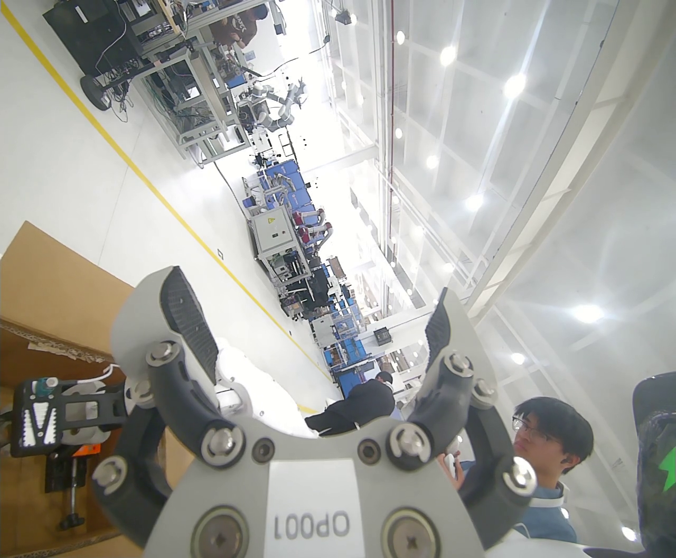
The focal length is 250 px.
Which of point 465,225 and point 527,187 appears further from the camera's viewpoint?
point 465,225

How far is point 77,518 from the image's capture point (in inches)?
13.14

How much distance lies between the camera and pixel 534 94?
4334 millimetres

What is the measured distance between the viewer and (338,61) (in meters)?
7.695

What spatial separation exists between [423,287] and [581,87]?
6847 millimetres

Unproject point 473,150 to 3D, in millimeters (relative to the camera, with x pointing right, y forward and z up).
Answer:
(3855, 6214, 3146)

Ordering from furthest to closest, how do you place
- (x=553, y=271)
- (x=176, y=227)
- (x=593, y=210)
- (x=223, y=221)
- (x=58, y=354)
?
(x=553, y=271)
(x=593, y=210)
(x=223, y=221)
(x=176, y=227)
(x=58, y=354)

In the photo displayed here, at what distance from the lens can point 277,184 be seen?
6.747m

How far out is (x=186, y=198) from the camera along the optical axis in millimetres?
2827

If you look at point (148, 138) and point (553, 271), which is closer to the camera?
point (148, 138)

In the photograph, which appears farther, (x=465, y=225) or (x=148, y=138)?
(x=465, y=225)

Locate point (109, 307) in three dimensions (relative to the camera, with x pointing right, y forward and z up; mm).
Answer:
(-338, 389, -51)

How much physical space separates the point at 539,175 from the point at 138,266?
22.842 feet

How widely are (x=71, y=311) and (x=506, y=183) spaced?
7.603 m

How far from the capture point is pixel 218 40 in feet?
9.998

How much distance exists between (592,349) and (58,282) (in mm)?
9289

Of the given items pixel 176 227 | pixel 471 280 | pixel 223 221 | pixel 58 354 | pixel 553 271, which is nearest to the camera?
pixel 58 354

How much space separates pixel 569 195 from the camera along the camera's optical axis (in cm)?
501.0

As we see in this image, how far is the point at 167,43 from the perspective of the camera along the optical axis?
260.1cm

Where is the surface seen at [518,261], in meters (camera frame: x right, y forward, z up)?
(5.440, 6.747, 0.384)

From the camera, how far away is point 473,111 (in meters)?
5.686

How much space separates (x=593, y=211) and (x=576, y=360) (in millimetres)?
4166

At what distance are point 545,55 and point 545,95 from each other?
0.655 metres
